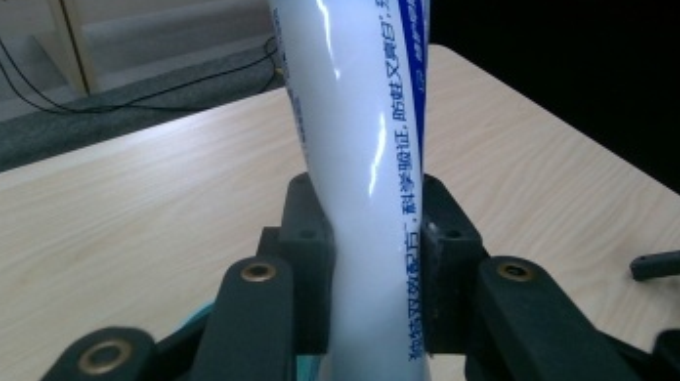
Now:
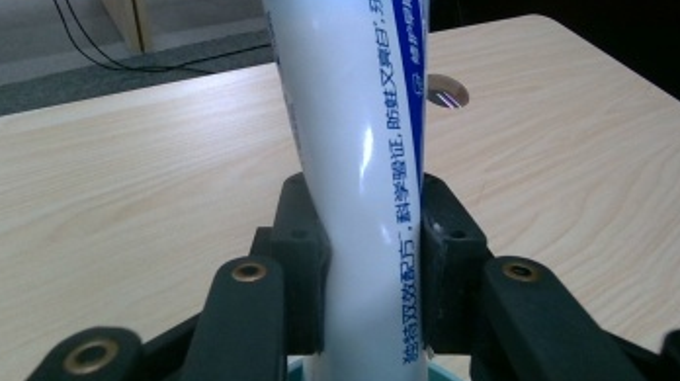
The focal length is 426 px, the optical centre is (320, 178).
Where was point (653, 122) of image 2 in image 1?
[524, 129]
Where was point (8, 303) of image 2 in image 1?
out of view
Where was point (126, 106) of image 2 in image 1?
[77, 162]
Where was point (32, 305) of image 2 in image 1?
[12, 337]
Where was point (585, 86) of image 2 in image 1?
[470, 105]
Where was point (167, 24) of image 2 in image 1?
[110, 64]
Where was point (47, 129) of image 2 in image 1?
[9, 190]
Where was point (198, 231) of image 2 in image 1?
[147, 261]
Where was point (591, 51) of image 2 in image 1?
[477, 73]
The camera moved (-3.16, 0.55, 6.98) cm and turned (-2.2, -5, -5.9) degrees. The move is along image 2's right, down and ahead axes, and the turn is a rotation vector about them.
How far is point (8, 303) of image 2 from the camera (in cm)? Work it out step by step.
Match in image 1: out of view, so can't triangulate
Estimated depth ≈ 21.0 cm
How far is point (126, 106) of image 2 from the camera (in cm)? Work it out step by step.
Match in image 1: (77, 162)
Lens distortion: small
Without the rotation = (77, 162) rotated by (2.2, 5, 5.9) degrees = (127, 125)
Disparity in y = 125 - 106 = 19 px
Pixels from centre = 125 - 178 = -53 px
Depth = (focal length * move down - pixels from centre * move ahead) / disparity = (426 * 0.55 - (-53) * 6.98) / 19 = (234.3 - (-369.94)) / 19 = 604.24 / 19 = 31.8 cm
